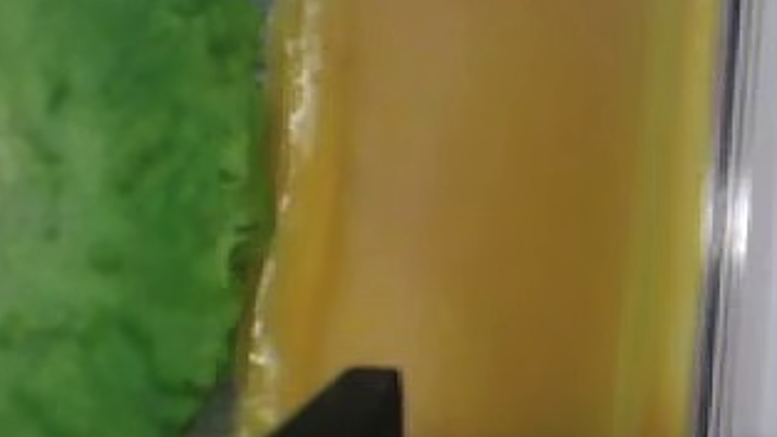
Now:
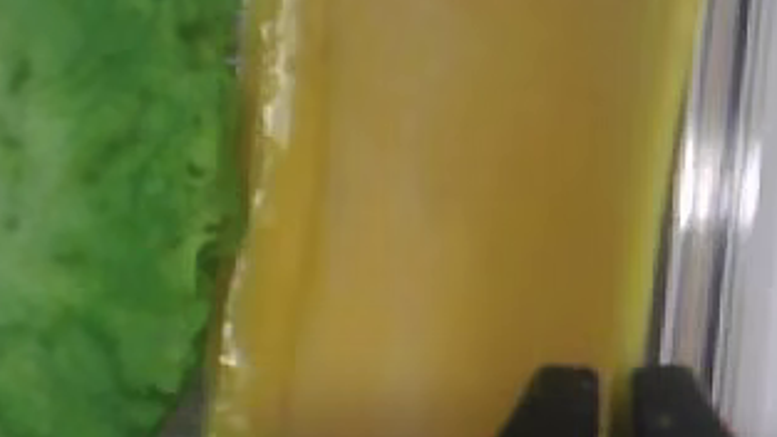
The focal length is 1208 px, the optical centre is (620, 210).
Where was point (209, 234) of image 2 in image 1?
[240, 235]
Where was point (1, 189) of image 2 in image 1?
[41, 202]
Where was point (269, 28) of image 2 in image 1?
[293, 43]
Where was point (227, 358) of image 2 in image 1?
[256, 356]
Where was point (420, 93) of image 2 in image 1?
[437, 99]
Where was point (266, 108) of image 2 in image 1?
[292, 117]
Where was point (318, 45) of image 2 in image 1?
[340, 59]
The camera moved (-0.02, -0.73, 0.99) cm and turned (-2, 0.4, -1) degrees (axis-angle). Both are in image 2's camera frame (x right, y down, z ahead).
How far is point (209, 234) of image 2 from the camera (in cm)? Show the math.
Match in image 1: (240, 235)
Lens distortion: small
With the camera's turn undone = (240, 235) rotated by (2, -0.4, 1) degrees = (231, 186)
Shift in y = 186 - 234 = -48 px
Pixels from centre = 186 - 210 = -24 px
Depth = (focal length × move down - pixels from centre × move ahead) / shift = (1208 × (-0.73) - (-24) × 0.99) / (-48) = (-881.84 - (-23.76)) / (-48) = -858.08 / (-48) = 17.9 cm
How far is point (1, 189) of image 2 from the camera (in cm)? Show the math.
Match in image 1: (41, 202)
Lens distortion: small
With the camera's turn undone = (41, 202) rotated by (2, -0.4, 1) degrees = (31, 149)
Shift in y = 149 - 189 = -40 px
Pixels from centre = 149 - 210 = -61 px
Depth = (focal length × move down - pixels from centre × move ahead) / shift = (1208 × (-0.73) - (-61) × 0.99) / (-40) = (-881.84 - (-60.39)) / (-40) = -821.45 / (-40) = 20.5 cm
